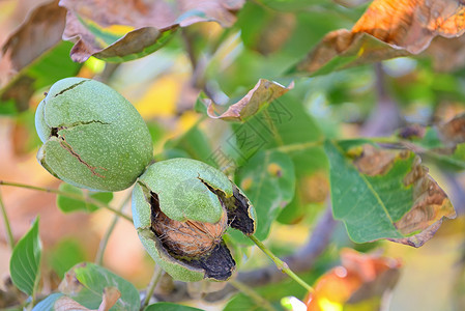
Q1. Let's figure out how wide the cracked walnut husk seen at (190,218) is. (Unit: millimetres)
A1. About 40 millimeters, judging by the image.

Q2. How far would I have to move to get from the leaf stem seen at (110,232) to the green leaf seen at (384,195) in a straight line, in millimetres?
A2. Approximately 129 millimeters.

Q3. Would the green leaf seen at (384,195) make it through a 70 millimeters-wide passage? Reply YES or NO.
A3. YES

